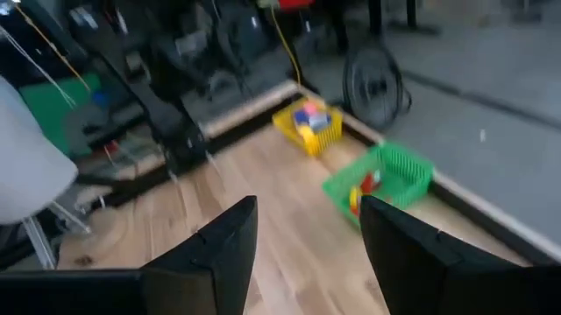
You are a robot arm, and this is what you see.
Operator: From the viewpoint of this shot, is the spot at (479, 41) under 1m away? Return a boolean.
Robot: false
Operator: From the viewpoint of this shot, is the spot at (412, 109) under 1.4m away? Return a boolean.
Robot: false
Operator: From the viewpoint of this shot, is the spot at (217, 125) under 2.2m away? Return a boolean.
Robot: true
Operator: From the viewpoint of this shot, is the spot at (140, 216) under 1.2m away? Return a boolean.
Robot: true
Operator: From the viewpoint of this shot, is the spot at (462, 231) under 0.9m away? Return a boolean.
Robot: true
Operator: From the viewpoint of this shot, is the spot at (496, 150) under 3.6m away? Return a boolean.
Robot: true
